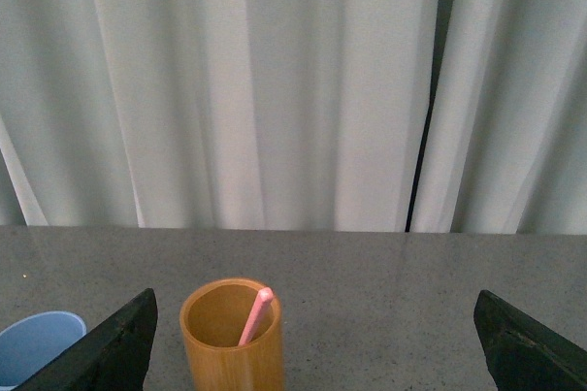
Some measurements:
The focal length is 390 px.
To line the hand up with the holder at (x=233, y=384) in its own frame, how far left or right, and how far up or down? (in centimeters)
Left 4.1 cm and down 18.4 cm.
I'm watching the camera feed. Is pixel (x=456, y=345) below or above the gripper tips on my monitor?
Below.
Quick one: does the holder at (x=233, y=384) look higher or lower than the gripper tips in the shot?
Lower.
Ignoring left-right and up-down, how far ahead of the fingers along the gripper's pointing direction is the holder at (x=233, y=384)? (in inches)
4.3 in.
